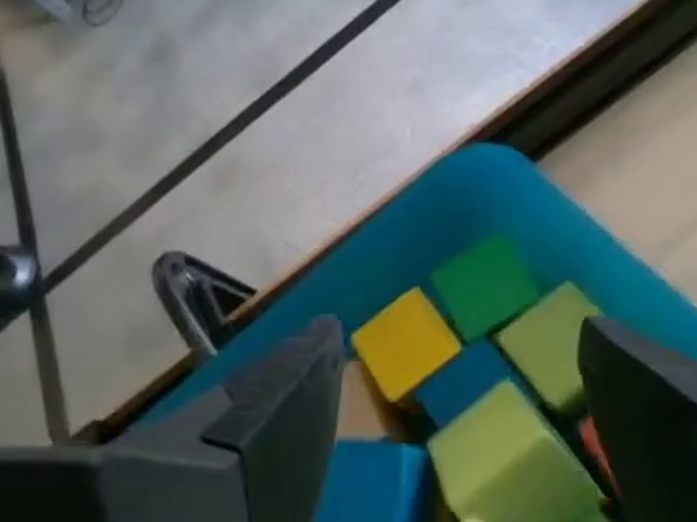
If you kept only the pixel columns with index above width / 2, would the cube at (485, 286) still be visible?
yes
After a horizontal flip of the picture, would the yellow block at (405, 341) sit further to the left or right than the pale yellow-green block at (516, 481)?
right
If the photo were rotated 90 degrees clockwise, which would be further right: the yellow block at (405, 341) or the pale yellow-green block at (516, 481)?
the yellow block
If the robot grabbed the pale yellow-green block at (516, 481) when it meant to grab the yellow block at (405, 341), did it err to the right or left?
right
